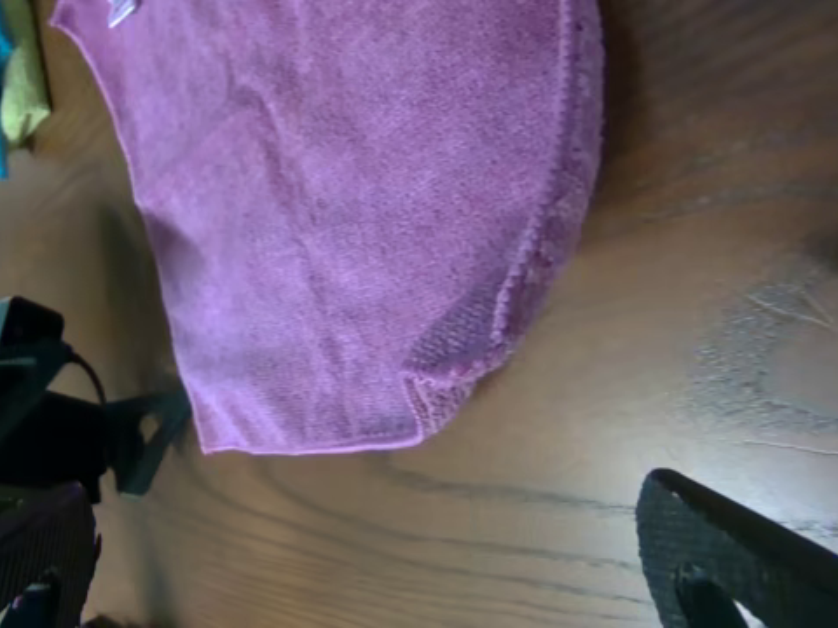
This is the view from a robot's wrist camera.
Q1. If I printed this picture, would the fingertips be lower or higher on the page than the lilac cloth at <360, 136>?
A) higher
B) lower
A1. B

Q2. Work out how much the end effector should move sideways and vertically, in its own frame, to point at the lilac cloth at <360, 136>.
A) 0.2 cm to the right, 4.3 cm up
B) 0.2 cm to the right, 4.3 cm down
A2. A

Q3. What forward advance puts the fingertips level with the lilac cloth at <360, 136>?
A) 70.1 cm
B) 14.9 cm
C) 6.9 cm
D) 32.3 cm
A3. B

